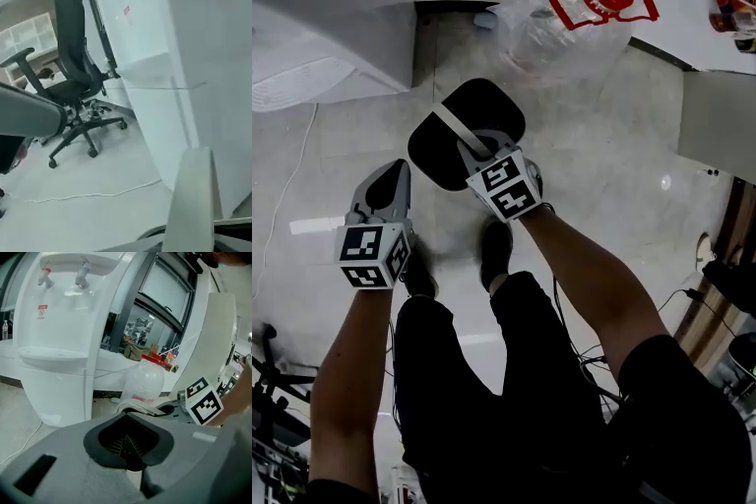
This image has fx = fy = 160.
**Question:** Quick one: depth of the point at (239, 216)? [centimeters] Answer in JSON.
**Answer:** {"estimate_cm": 35.2}

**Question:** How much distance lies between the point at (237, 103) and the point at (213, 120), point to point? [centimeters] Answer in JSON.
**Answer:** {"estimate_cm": 7.1}

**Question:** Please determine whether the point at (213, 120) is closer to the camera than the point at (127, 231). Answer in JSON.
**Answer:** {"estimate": true}

